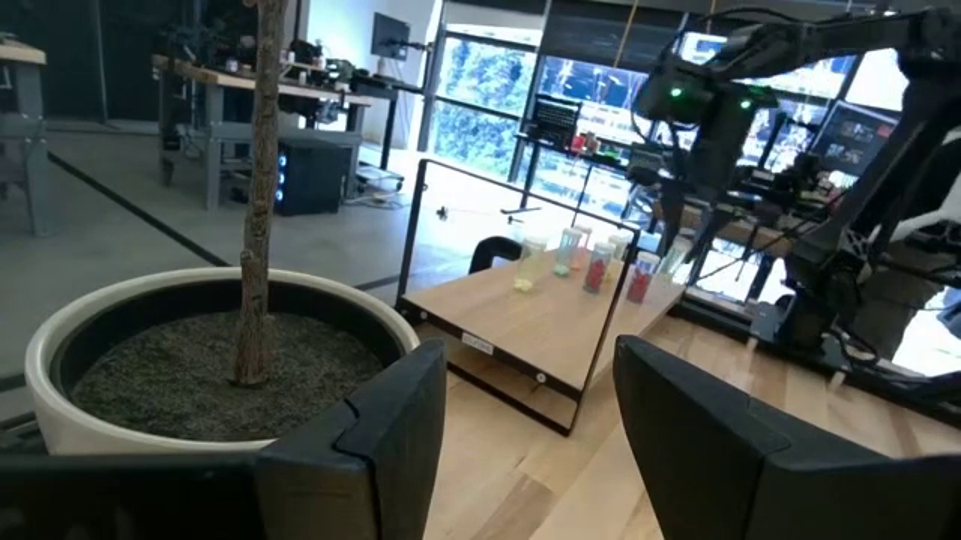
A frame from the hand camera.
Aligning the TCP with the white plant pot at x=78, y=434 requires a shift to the left.
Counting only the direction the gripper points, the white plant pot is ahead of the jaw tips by twelve millimetres.
